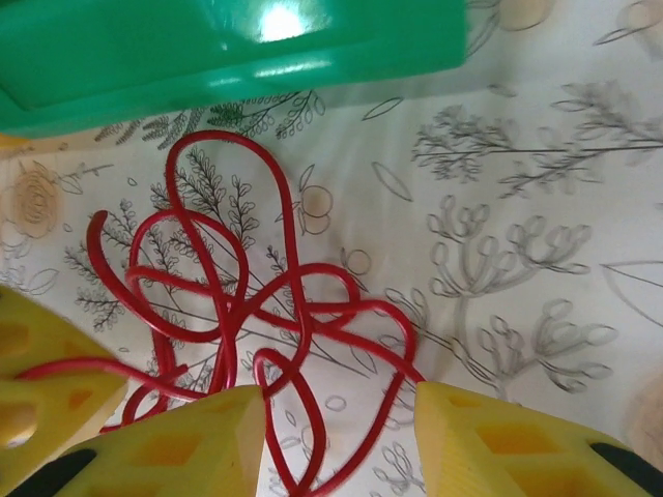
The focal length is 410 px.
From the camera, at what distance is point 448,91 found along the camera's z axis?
0.096m

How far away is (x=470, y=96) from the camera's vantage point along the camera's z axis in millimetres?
95

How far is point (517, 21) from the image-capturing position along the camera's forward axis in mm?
89

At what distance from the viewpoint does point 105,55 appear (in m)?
0.080

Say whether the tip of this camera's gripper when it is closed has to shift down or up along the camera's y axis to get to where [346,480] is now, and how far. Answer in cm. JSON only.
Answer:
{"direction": "down", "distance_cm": 3.2}

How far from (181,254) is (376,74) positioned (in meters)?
0.088

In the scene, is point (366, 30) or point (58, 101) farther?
point (58, 101)

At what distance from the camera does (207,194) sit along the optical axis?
125mm

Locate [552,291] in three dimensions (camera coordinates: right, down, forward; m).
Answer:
(0.050, 0.010, 0.092)

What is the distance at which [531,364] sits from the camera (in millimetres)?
95

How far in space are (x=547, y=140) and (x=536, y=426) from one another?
0.060m

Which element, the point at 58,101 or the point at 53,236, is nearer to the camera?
the point at 58,101

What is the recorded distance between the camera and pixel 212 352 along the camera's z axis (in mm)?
130

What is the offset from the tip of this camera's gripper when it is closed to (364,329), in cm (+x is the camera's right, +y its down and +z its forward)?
(0.7, -1.3, 1.7)

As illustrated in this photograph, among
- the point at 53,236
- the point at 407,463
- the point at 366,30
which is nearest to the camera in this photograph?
the point at 366,30

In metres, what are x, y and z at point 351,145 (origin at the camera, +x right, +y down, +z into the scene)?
(0.005, -0.027, 0.106)

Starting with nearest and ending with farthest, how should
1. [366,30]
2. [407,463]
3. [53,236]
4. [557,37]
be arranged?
[366,30] < [557,37] < [407,463] < [53,236]

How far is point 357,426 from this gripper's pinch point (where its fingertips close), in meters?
0.025

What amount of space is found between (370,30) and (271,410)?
106 mm

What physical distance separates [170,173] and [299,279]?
5.6 cm

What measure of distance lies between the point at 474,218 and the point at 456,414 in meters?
0.046

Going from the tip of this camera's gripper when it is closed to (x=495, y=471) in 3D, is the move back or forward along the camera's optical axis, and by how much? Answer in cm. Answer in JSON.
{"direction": "back", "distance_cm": 3.7}

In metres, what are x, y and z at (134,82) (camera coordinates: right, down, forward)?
(-0.042, -0.035, 0.084)

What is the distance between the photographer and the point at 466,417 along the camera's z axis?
0.072 m

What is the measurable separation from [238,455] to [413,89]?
0.089 m

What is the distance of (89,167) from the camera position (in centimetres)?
14.3

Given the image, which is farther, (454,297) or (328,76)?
(454,297)
